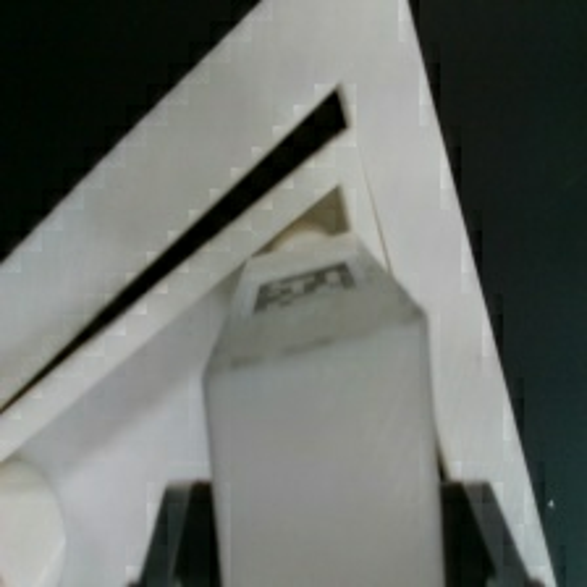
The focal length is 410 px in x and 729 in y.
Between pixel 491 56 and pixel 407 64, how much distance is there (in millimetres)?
42

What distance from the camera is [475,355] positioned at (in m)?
0.119

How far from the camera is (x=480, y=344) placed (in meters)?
0.119

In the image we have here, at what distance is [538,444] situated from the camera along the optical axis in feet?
0.488

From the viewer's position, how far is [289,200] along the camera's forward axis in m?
0.116

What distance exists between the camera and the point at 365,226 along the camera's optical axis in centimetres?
11.6

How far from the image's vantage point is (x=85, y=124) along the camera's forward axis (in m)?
0.142

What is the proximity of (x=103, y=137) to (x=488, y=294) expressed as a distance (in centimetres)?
13.6

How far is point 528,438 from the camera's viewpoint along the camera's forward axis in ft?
0.487

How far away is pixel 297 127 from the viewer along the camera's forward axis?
117 mm

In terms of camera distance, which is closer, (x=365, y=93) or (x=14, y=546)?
(x=365, y=93)

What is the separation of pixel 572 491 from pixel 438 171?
0.093 m

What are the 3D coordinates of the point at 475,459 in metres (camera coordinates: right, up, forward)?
(0.052, -0.028, 0.123)

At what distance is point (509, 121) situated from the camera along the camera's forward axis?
5.38 inches

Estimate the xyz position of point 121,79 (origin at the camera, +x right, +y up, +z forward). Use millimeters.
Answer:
(-59, 40, 140)

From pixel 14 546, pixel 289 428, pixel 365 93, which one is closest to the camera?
pixel 289 428

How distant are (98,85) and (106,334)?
5.1cm

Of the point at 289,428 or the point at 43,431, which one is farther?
the point at 43,431

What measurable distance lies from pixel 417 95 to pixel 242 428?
0.256 feet

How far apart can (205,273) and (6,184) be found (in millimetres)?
82

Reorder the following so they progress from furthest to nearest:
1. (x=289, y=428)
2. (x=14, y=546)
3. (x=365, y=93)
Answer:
(x=14, y=546) → (x=365, y=93) → (x=289, y=428)

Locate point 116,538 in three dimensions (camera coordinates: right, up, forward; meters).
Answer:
(-0.069, -0.053, 0.158)

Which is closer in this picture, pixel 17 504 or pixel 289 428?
pixel 289 428
